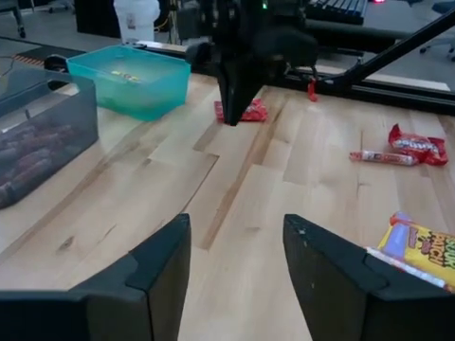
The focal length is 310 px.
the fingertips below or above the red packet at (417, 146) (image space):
below
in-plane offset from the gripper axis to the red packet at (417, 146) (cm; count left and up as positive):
[-27, -5]
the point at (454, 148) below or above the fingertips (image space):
above
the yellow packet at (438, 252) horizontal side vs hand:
right
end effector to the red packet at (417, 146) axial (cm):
31
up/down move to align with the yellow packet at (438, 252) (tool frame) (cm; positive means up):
-10
